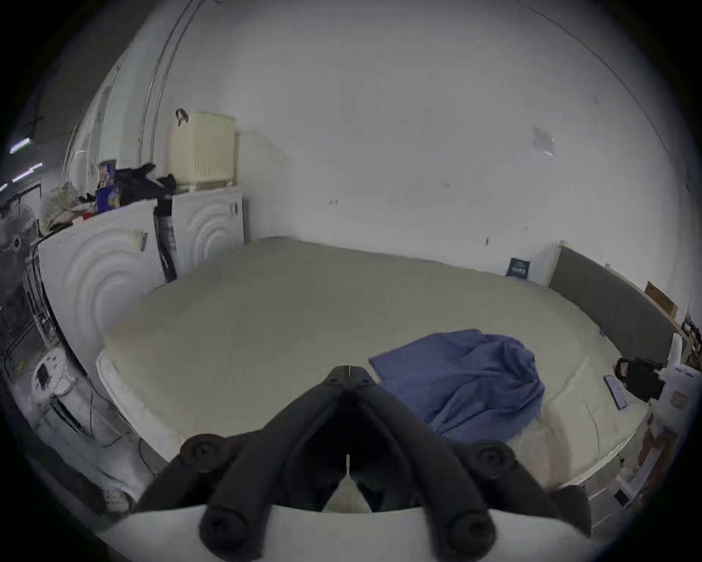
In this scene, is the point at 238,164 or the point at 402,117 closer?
the point at 402,117

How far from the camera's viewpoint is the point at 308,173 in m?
1.150

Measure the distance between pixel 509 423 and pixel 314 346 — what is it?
18.09 inches

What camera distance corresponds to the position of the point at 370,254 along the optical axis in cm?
116.1

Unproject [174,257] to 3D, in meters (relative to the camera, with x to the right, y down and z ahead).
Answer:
(-0.825, -0.115, 0.738)

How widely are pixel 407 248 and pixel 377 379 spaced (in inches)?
37.95

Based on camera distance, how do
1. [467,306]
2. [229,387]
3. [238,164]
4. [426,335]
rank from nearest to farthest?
[229,387], [426,335], [467,306], [238,164]

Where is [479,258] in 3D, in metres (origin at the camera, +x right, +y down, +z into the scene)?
(0.812, -0.148, 1.148)

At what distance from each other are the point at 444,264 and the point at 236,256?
1.139m

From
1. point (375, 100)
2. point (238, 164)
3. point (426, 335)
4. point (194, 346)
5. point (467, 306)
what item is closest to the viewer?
point (194, 346)

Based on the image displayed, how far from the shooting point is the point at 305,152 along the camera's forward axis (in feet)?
3.598

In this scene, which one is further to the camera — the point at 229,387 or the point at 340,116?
the point at 340,116

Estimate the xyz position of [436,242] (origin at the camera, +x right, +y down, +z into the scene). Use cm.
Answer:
(51.4, -23.8, 116.8)

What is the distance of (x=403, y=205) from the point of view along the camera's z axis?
1.126 metres

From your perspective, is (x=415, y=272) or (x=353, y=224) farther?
(x=353, y=224)

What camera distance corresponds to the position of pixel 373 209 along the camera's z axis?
116.8cm

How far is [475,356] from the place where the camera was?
41.9cm

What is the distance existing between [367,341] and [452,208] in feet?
3.227

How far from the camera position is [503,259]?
111.4 cm

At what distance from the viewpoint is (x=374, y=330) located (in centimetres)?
54.1

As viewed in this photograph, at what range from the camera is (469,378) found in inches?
14.27

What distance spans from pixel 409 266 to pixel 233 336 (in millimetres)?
863

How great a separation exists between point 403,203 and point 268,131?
100.5 centimetres
